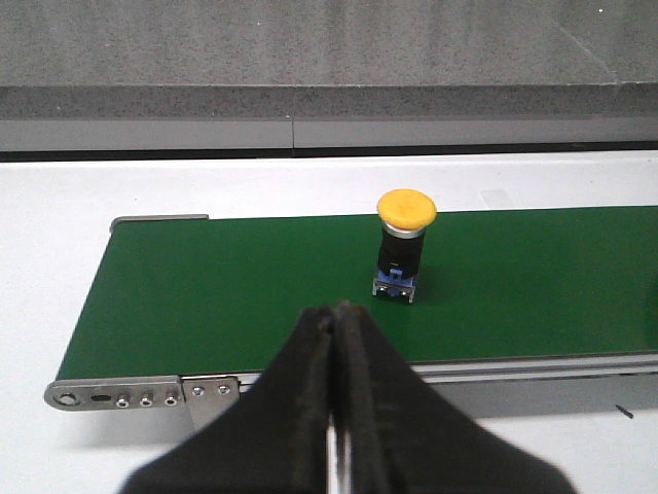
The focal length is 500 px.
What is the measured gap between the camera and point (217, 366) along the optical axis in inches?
12.48

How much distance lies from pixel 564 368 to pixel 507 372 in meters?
0.039

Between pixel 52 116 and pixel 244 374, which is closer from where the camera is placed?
pixel 244 374

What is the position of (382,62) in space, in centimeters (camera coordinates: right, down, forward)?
(6.4, -19.5, 61.0)

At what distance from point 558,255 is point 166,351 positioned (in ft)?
0.987

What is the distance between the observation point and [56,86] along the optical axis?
1.780ft

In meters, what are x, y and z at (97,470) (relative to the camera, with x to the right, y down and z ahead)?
(-0.153, 0.162, 0.334)

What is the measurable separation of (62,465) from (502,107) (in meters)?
0.543

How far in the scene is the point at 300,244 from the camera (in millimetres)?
405

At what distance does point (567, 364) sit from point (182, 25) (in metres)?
0.615

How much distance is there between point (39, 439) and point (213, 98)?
36.5 cm

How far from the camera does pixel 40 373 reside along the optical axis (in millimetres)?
387

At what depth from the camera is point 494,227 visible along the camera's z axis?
425mm

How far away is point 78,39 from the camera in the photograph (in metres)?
0.634

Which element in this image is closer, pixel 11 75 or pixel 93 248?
pixel 93 248

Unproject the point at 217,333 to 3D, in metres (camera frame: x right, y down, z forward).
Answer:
(-0.075, 0.073, 0.336)

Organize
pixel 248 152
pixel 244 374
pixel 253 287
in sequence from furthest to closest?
1. pixel 248 152
2. pixel 253 287
3. pixel 244 374

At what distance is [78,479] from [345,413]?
0.315m

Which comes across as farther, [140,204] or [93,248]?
[140,204]

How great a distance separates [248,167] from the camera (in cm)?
60.5

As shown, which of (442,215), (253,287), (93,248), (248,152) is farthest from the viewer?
(248,152)

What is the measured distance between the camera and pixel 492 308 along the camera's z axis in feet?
1.176

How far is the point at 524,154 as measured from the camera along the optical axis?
64.2cm
